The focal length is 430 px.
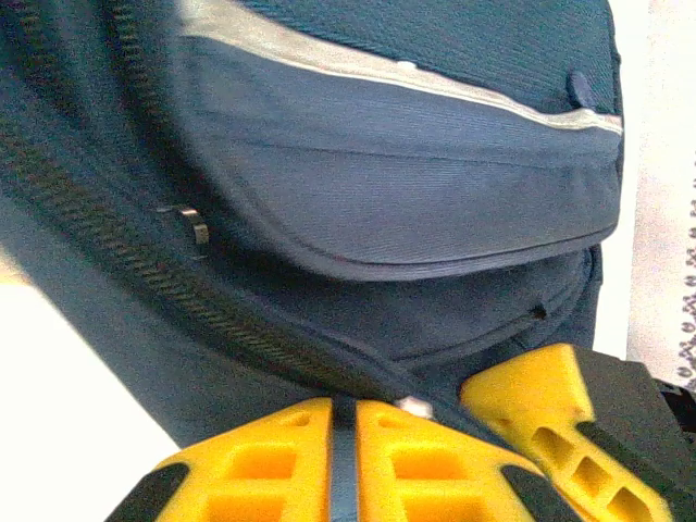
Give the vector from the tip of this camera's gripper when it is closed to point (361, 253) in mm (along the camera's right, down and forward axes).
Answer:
(4, -37, 9)

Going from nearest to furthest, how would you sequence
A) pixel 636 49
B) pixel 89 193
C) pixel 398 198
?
pixel 89 193, pixel 398 198, pixel 636 49

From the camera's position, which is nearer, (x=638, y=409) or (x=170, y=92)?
(x=170, y=92)

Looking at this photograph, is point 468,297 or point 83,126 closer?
point 83,126

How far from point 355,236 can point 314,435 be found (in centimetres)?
4.7

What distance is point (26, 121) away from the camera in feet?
0.213

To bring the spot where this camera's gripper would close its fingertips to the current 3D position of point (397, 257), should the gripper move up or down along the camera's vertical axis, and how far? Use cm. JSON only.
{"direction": "up", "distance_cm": 3.6}

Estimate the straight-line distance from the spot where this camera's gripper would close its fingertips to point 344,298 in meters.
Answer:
0.029

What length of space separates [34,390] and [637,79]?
22.89 inches

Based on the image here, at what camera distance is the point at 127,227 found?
69 mm

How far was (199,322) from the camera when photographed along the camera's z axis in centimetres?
7.9

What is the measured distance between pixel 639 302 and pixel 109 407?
2.080 feet

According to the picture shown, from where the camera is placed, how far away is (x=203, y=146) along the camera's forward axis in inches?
3.14

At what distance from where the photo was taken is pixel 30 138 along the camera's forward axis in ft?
0.210

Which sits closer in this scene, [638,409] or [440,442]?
[440,442]

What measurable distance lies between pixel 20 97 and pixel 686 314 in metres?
0.674

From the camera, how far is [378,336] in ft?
0.376

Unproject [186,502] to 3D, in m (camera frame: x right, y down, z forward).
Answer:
(-0.020, 0.031, 0.056)

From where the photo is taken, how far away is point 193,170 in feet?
0.265

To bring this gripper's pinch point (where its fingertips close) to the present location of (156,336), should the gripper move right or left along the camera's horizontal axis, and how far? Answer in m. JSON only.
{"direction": "left", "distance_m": 0.036}

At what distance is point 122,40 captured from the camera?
2.90 inches

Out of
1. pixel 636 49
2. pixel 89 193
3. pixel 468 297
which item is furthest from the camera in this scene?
pixel 636 49

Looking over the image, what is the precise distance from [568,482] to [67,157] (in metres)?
0.144

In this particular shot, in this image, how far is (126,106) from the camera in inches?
2.97

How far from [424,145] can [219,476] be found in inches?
3.84

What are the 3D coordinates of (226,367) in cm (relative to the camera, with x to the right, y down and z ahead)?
(-2.3, 2.1, 8.6)

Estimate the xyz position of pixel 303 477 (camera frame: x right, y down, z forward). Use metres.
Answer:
(-0.005, 0.031, 0.061)
